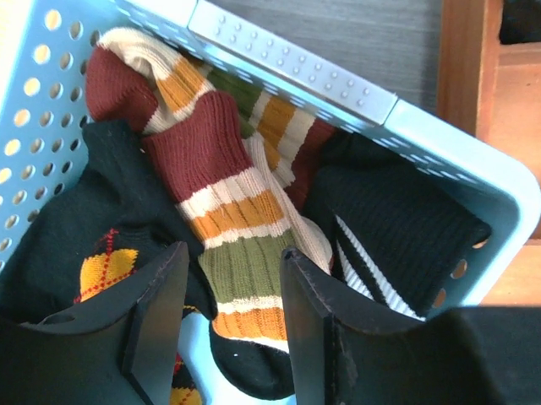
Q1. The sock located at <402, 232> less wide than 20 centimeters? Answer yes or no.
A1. yes

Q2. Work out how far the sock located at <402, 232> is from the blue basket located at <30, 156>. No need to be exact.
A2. 17 centimeters

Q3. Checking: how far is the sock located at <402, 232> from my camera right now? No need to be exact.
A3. 14 centimeters

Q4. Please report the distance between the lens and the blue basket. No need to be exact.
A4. 18 centimeters

